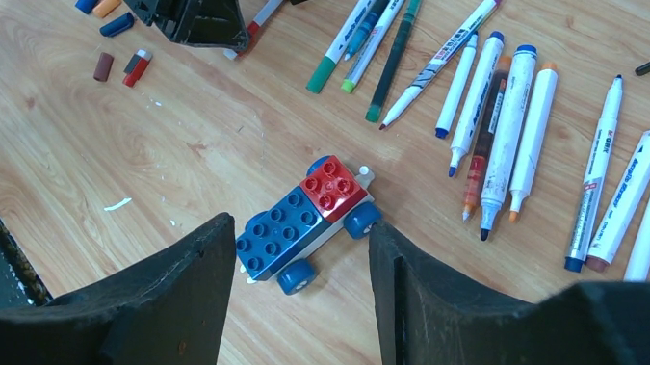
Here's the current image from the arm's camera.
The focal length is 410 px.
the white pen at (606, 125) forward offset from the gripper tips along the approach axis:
10.9 centimetres.
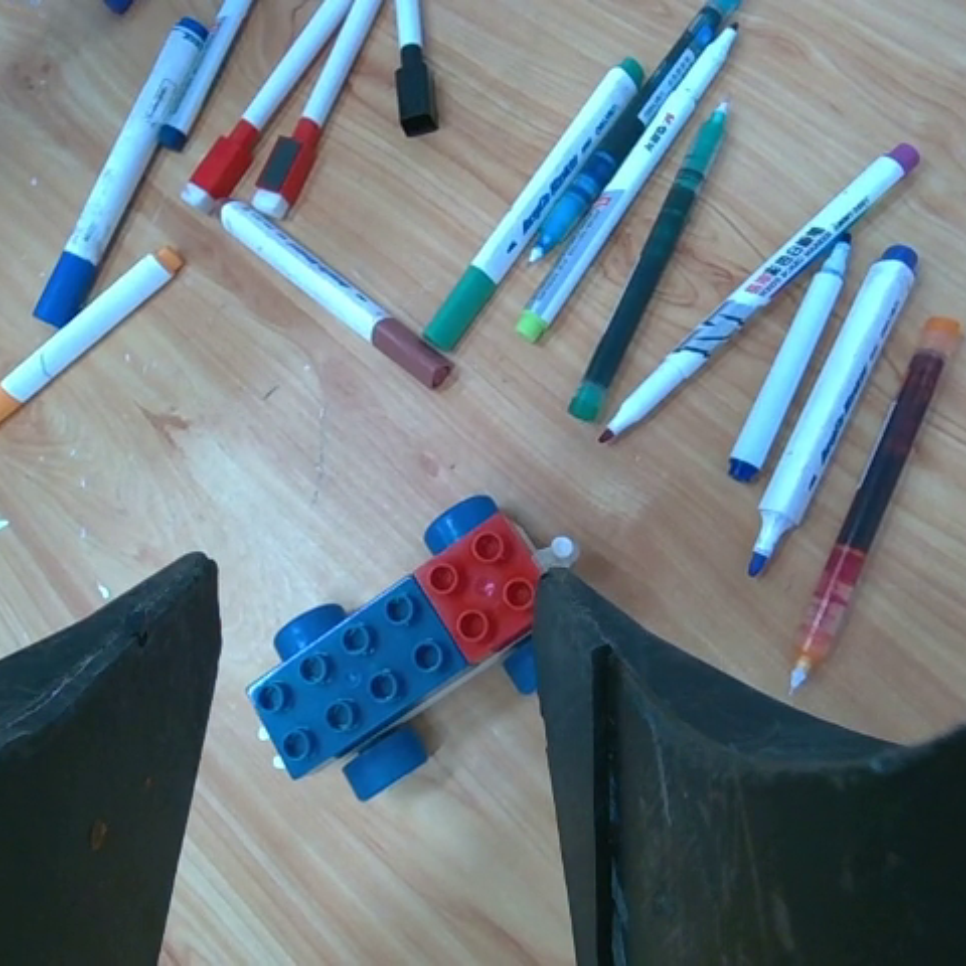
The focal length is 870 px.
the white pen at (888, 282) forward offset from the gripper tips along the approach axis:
13.3 centimetres.
